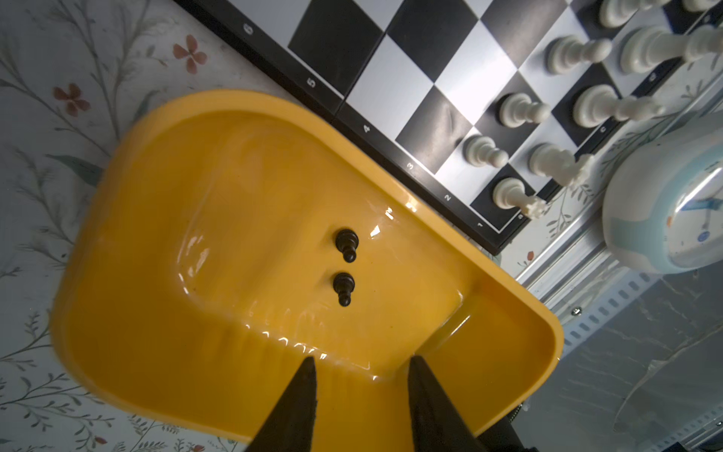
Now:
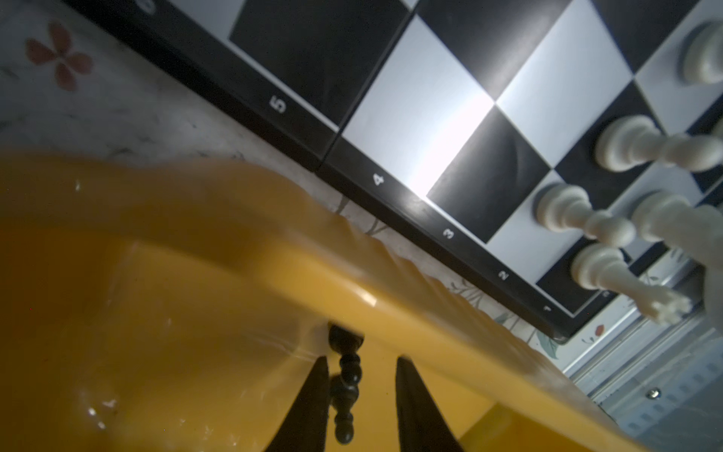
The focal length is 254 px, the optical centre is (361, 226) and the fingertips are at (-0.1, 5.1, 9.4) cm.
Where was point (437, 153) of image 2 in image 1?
[401, 114]
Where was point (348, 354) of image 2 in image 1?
[347, 246]
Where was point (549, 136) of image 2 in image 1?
[468, 105]
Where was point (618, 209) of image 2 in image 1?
[520, 155]
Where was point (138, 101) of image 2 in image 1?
[228, 80]
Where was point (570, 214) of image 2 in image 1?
[481, 152]
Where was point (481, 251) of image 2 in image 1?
[432, 179]
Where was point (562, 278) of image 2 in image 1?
[487, 202]
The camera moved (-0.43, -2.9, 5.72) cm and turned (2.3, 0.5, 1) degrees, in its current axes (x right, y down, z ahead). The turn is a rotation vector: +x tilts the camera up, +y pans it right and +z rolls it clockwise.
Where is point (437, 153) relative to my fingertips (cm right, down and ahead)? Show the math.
In image 1: (401, 114)
Lens distortion: small
Without the rotation = (401, 114) rotated by (-2.3, -0.5, -1) degrees = (396, 125)
Parallax in x = 396 - 437 = -41 px
Pixels from centre = 396 - 361 = 35 px
Depth = (focal length · move right - pixels from centre · move ahead) / parallax = (254 · (-0.43) - 35 · 5.72) / (-41) = (-109.22 - 200.2) / (-41) = -309.42 / (-41) = 7.5 cm
Right of the camera ≈ 2.3 cm
Down from the camera ≈ -2.0 cm
Offset = (right, down, depth) - fingertips = (2.3, -2.0, 7.5) - (-0.1, 5.1, 9.4) = (2.4, -7.1, -1.9) cm
Between the fingers? no
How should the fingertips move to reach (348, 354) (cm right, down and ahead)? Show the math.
In image 1: (347, 246)
Lens distortion: small
Without the rotation = (347, 246) rotated by (-2.3, -0.5, -1) degrees = (345, 257)
Parallax in y = 257 - 354 = -97 px
Pixels from centre = 257 - 226 = 31 px
Depth = (focal length · move down - pixels from centre · move ahead) / parallax = (254 · (-2.9) - 31 · 5.72) / (-97) = (-736.6 - 177.32) / (-97) = -913.92 / (-97) = 9.4 cm
Right of the camera ≈ -0.5 cm
Down from the camera ≈ 4.5 cm
Offset = (right, down, depth) - fingertips = (-0.5, 4.5, 9.4) - (-0.1, 5.1, 9.4) = (-0.4, -0.6, 0.0) cm
Between the fingers? yes
